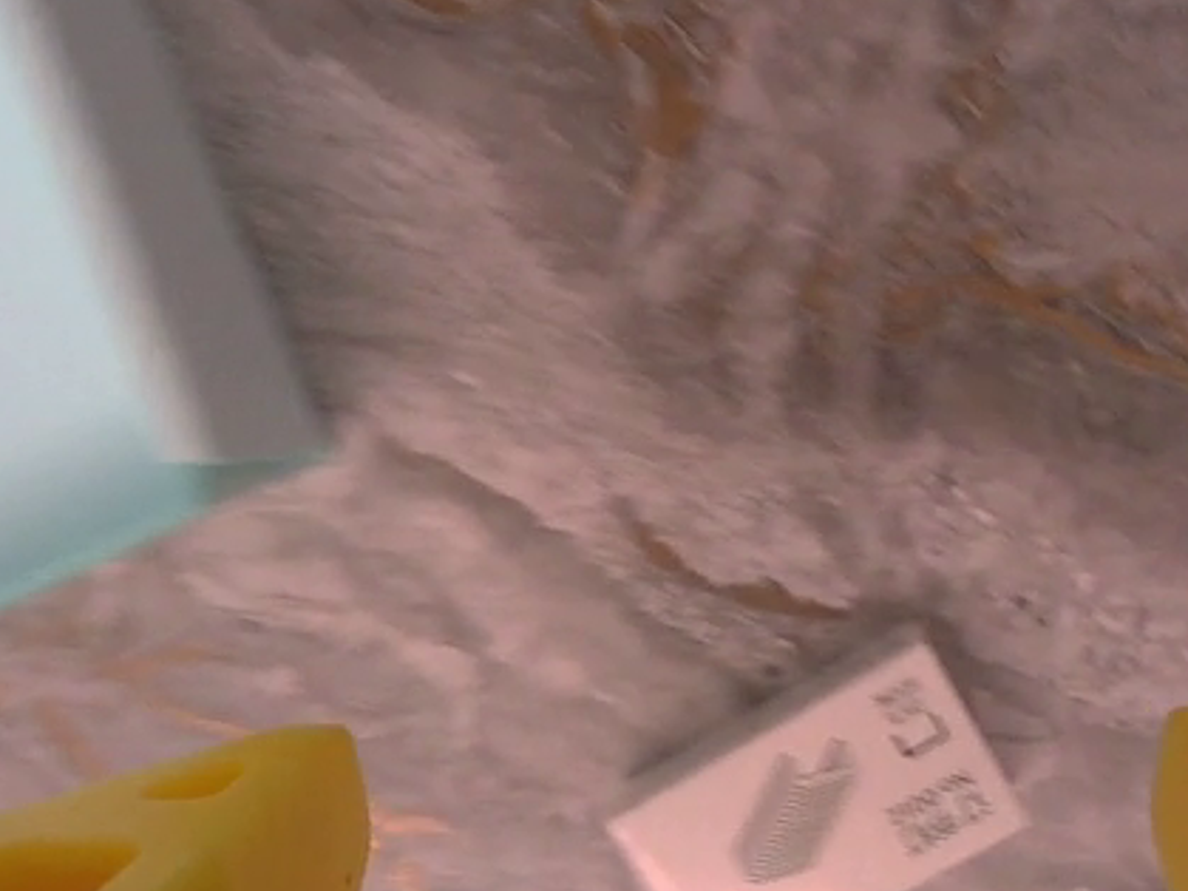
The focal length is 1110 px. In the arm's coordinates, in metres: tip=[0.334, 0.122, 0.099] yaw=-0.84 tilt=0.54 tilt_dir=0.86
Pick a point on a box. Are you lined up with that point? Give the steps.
Box: pixel (860, 787)
Where the gripper would land: (799, 620)
Error right in the image ≈ 0.009 m
Error up in the image ≈ -0.021 m
Image right, in the arm's axes = (cos(yaw), sin(yaw)) = (cos(-0.84), sin(-0.84)) = (0.667, -0.745)
Image up, in the arm's axes = (-sin(yaw), cos(yaw)) = (0.745, 0.667)
Move = error right × image right + error up × image up = 0.009 × (0.667, -0.745) + (-0.021) × (0.745, 0.667) = (-0.010, -0.021) m
New position = tip + move = (0.334, 0.122) + (-0.010, -0.021) = (0.324, 0.101) m
Length of the move = √((-0.010)² + (-0.021)²) = 0.023 m
Lined up (within 0.02 m)? 0.023 ≥ 0.02, so no
